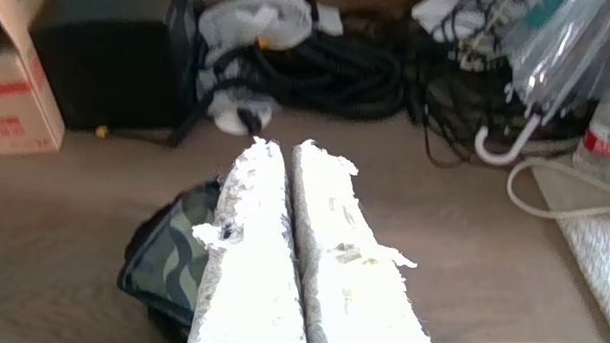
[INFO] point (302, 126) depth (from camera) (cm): 114.0
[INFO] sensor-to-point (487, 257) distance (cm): 91.1
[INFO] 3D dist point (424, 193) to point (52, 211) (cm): 67.5
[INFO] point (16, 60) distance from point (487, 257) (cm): 85.5
